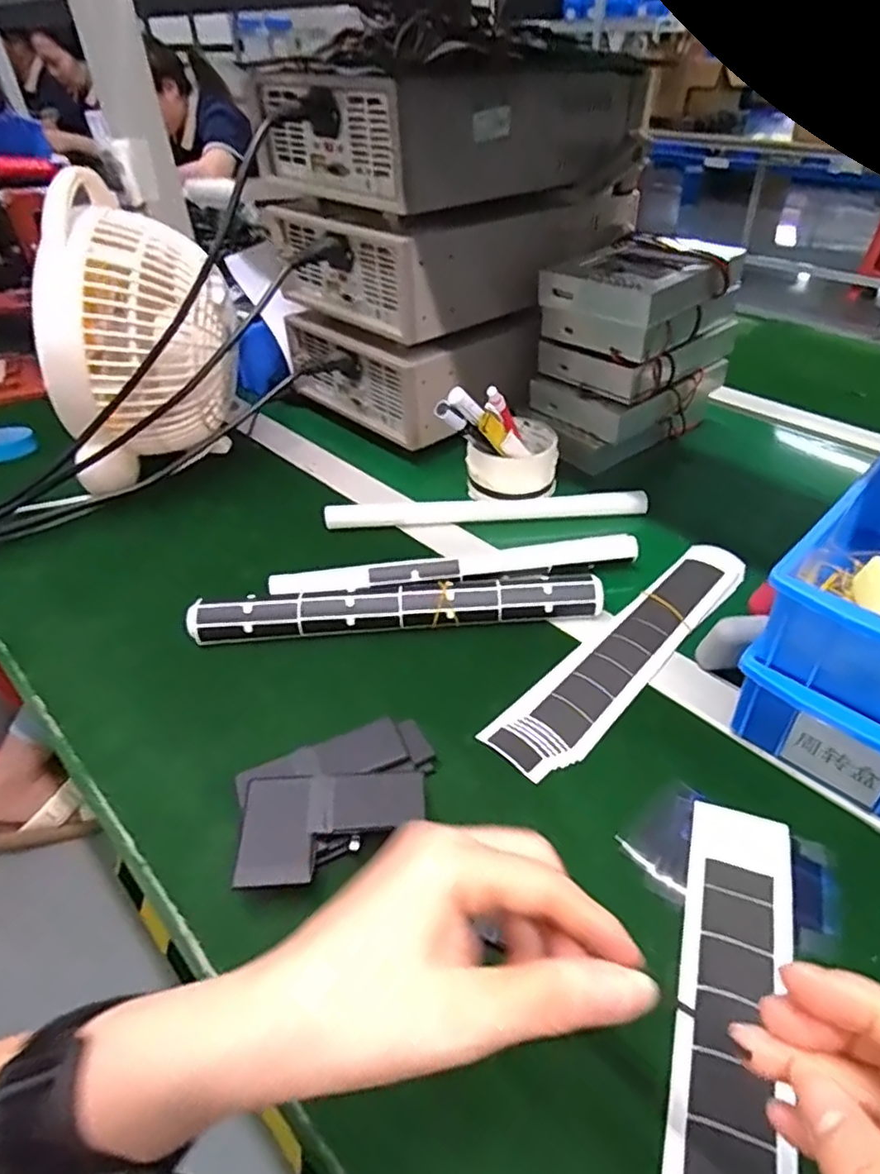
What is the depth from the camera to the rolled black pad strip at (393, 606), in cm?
47.9
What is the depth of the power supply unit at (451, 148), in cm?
63.6
